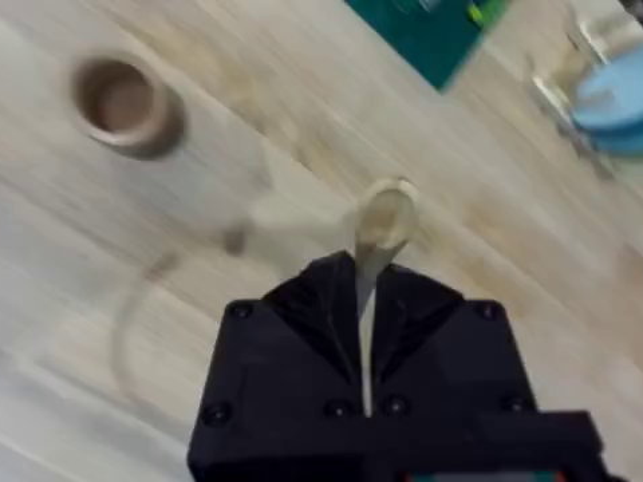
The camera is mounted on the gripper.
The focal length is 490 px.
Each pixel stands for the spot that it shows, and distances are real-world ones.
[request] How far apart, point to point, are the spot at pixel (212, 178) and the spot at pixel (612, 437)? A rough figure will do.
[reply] roughly 457 mm
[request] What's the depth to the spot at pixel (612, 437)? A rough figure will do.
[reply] roughly 473 mm
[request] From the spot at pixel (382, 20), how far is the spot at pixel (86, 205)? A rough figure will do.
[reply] roughly 268 mm
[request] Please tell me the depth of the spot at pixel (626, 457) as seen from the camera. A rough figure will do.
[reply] roughly 478 mm
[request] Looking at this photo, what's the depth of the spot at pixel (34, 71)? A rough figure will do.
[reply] roughly 346 mm
